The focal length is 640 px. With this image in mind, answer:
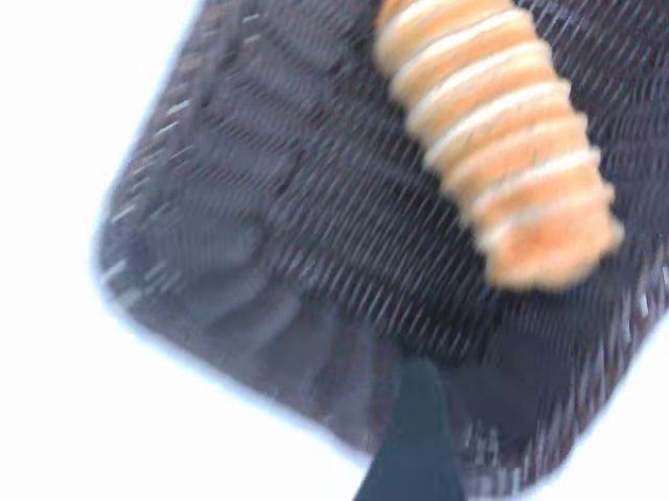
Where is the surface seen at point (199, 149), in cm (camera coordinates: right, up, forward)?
(-7.7, 5.9, 34.7)

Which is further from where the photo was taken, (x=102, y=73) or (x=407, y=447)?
(x=102, y=73)

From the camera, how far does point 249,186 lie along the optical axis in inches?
14.08

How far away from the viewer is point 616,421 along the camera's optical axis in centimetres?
35.6

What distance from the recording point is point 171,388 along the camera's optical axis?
0.354m

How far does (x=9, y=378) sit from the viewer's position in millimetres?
356

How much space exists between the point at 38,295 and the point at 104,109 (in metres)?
0.109

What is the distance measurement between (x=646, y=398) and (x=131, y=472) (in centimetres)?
28.7

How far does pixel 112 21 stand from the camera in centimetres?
35.1

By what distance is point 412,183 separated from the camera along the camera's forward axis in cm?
36.2

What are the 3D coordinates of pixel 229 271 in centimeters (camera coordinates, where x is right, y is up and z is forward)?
(-6.1, -0.8, 35.0)

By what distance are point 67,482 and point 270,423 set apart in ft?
0.386

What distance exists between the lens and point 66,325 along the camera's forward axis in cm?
35.4

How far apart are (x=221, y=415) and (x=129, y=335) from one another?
67 mm

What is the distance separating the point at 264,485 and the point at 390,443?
0.281 metres

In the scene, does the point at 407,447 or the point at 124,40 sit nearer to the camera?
the point at 407,447

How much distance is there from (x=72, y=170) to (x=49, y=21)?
0.272ft

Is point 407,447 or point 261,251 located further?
point 261,251

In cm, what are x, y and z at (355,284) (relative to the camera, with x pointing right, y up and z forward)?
(0.8, -1.5, 36.3)

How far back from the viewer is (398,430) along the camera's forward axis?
0.103 metres

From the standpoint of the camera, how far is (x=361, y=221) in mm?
362
